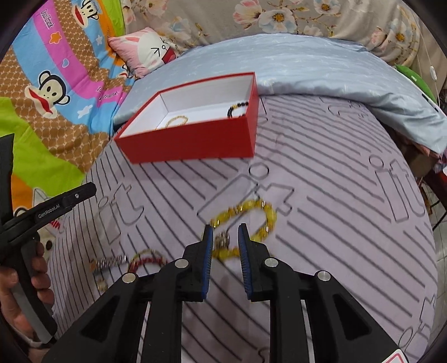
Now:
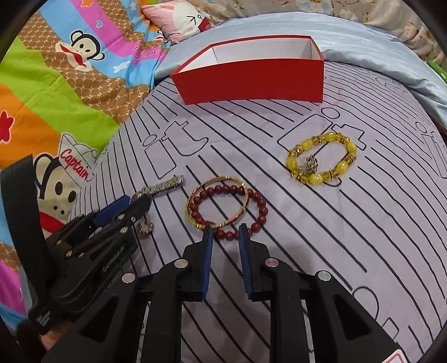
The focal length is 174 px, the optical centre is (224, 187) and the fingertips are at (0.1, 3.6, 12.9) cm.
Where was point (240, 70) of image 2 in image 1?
[172, 136]
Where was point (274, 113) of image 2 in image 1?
[200, 179]
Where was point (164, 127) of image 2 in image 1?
[114, 189]
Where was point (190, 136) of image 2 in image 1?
[131, 203]
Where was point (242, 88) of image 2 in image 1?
[175, 151]
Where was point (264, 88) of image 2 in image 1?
[194, 150]
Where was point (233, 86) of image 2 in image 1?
[168, 150]
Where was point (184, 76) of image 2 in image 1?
[125, 141]
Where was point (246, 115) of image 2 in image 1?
[176, 182]
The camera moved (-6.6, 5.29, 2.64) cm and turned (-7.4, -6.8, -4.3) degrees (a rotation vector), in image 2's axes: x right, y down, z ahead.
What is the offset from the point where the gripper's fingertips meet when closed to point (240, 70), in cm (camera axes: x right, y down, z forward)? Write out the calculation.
In image 1: (172, 136)
Lens distortion: too large to triangulate
Depth ≈ 19.2 cm
Right of the camera ≈ 2.1 cm
Down from the camera ≈ -15.6 cm
Offset = (right, down, depth) - fingertips = (2.1, -15.6, 19.2) - (0.1, 3.6, 12.9) = (2.0, -19.2, 6.3) cm
Would the fingertips close on that exact spot? no
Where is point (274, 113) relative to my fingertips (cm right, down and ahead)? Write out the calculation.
In image 1: (200, 179)
Lens distortion: too large to triangulate
Depth ≈ 20.2 cm
Right of the camera ≈ 6.4 cm
Down from the camera ≈ -9.6 cm
Offset = (right, down, depth) - fingertips = (6.4, -9.6, 20.2) - (0.1, 3.6, 12.9) = (6.3, -13.2, 7.3) cm
Would the fingertips close on that exact spot? no
